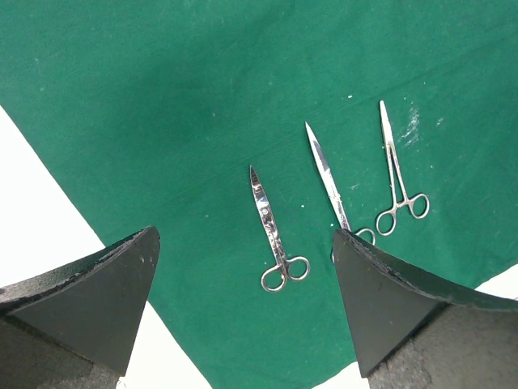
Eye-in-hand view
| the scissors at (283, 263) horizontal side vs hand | Right. |
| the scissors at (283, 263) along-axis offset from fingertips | 7 centimetres. |
